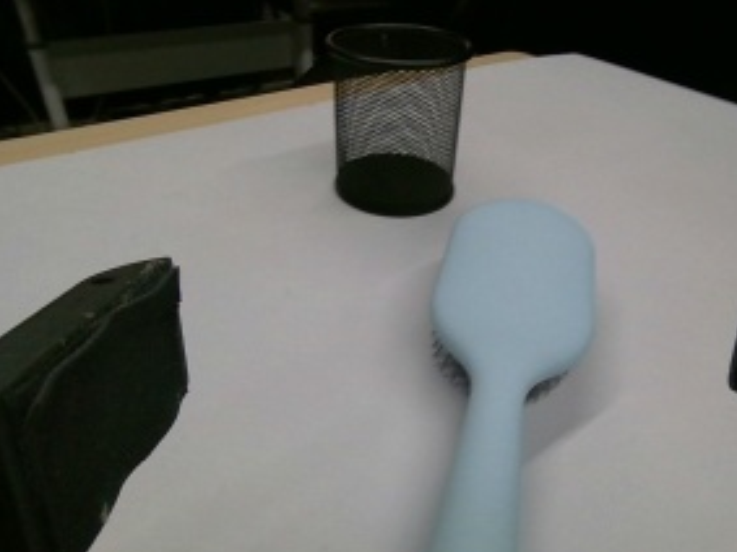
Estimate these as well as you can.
- From which side of the photo should a sideways-moving cover start so that the hairbrush stays visible longer than the cup, right or left?
= left
- If every pixel's y were replaced by height minus y, which side would the hairbrush land on, right or left?
= right
